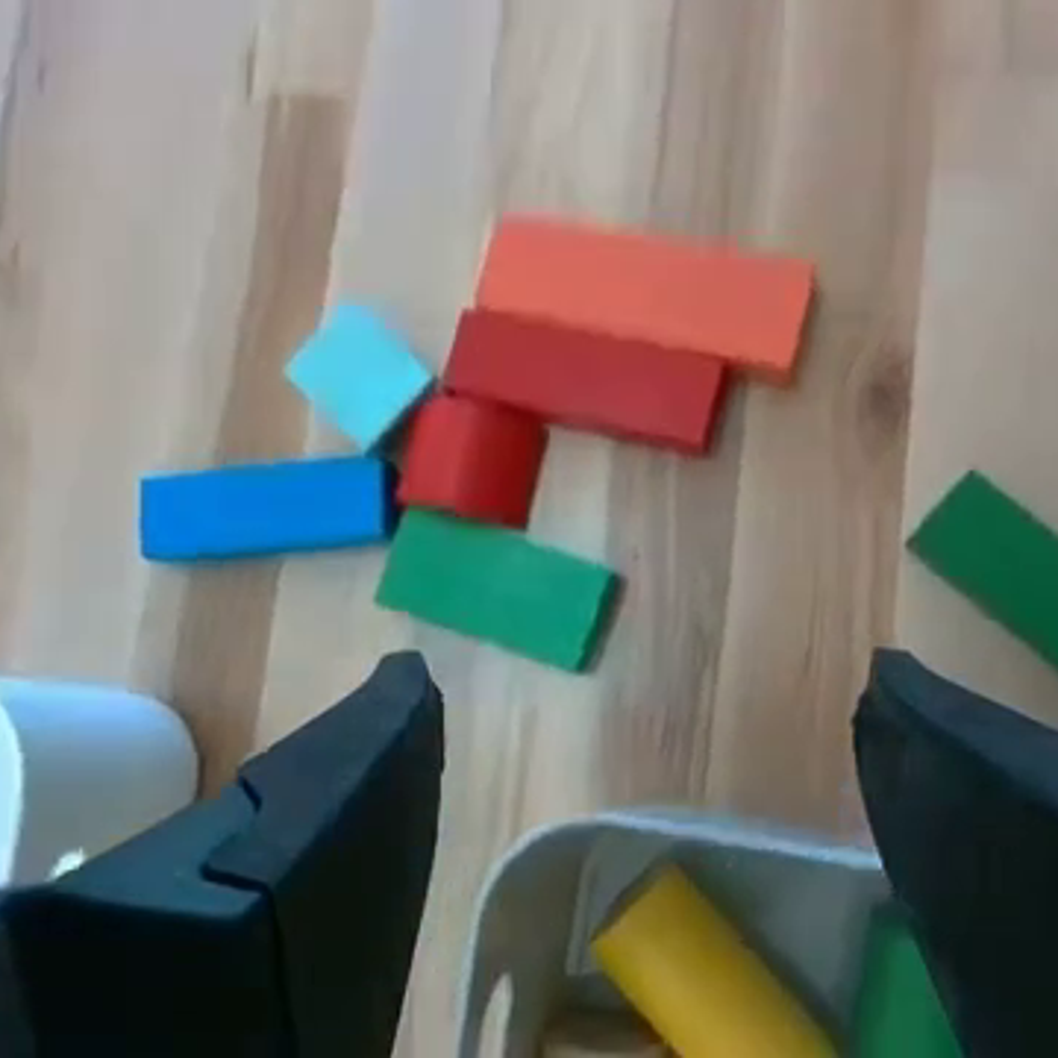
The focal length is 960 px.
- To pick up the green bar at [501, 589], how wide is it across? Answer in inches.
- 1.2 inches
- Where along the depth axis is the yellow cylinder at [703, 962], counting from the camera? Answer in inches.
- 8.6 inches
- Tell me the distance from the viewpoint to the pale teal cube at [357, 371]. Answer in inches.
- 10.5 inches
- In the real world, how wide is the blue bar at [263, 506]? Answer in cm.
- 2.7 centimeters
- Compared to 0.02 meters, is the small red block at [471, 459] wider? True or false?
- true
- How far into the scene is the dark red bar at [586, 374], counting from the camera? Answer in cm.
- 25.8 centimeters
